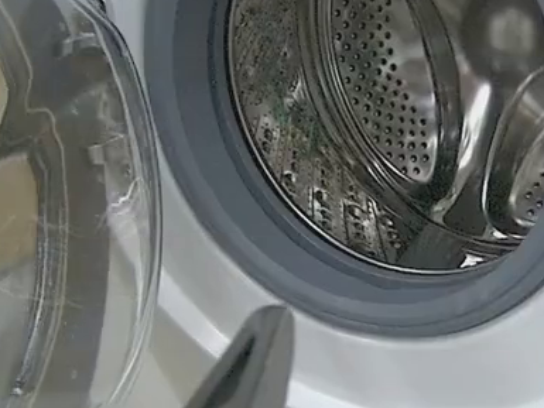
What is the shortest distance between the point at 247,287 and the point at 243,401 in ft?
1.569

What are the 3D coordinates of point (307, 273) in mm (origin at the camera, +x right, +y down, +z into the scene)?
(28, 54, 551)

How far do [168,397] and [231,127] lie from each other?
0.245 metres

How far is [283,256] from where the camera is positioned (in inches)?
22.02

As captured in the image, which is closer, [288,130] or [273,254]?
[273,254]

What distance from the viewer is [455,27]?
0.781 meters

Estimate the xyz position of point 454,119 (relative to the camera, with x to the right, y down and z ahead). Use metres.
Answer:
(0.214, -0.101, 0.814)

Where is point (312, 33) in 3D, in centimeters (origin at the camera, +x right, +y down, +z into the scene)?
(5.3, -20.3, 87.1)

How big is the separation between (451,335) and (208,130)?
0.249 metres

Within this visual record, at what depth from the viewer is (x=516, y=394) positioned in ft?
1.486

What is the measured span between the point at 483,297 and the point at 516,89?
38.9 cm

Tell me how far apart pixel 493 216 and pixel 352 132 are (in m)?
0.209

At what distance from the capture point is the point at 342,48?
0.874m

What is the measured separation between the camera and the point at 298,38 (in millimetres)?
863

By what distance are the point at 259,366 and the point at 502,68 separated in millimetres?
732

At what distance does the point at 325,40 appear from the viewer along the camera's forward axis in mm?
878

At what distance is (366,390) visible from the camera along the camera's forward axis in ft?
1.743

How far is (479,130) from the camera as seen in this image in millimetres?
798

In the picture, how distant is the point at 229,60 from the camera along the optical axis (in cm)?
58.9
